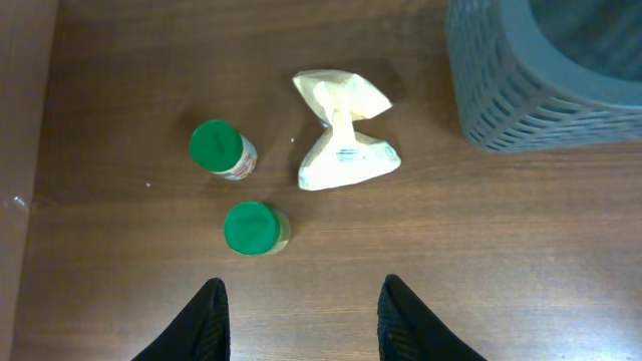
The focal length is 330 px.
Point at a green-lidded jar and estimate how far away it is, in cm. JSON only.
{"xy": [257, 225], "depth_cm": 39.3}
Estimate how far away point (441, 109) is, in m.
0.470
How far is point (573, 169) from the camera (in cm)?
42.8
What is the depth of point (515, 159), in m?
0.441
